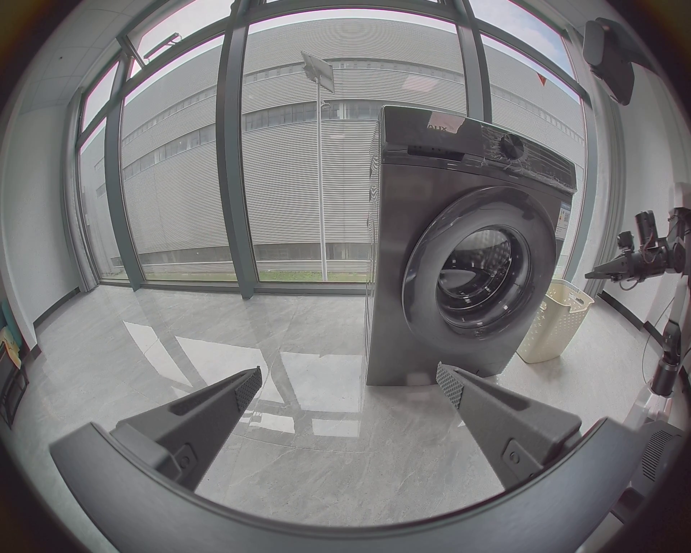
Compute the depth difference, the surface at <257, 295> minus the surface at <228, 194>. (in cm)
34.2 centimetres
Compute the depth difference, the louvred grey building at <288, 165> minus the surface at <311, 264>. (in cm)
-27.3 centimetres
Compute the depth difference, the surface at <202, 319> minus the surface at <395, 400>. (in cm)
39.3 centimetres
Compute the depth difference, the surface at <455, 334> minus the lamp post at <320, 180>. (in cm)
-52.0 centimetres
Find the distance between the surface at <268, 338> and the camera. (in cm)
87.4 centimetres
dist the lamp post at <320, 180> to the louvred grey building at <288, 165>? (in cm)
21.8 centimetres
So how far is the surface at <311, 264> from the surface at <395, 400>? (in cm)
94.7 centimetres
